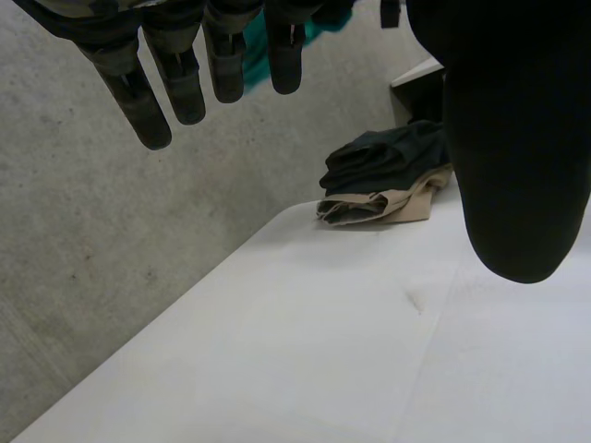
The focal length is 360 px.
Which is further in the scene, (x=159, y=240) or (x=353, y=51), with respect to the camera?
(x=353, y=51)

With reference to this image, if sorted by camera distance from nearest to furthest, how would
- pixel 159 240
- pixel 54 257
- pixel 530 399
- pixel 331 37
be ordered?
pixel 530 399 < pixel 54 257 < pixel 159 240 < pixel 331 37

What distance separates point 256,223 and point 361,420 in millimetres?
680

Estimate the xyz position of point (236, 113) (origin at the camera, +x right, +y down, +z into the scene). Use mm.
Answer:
(-154, -289, 937)

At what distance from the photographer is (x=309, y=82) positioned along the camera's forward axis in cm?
119.7

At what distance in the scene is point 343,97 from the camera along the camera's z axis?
1349 millimetres

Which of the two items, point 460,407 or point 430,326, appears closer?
point 460,407

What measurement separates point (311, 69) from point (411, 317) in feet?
3.383

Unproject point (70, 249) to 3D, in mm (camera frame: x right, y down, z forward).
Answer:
(-383, 43, 611)

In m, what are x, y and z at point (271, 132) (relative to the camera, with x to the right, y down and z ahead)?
(-0.072, -0.262, 1.029)

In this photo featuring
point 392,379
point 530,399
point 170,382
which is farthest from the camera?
point 170,382

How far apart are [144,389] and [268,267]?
0.960 feet

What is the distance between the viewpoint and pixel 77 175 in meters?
0.631

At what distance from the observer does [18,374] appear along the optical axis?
540 millimetres

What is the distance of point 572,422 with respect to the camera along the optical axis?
0.790 ft

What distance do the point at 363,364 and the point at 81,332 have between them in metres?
0.499

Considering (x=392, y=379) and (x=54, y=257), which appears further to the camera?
(x=54, y=257)

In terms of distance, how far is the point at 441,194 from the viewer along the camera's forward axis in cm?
65.0

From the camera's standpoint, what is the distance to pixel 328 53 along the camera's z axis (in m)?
1.306

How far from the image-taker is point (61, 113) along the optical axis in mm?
623

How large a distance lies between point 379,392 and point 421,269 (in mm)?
194

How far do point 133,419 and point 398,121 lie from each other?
1623 millimetres

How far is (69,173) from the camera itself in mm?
623
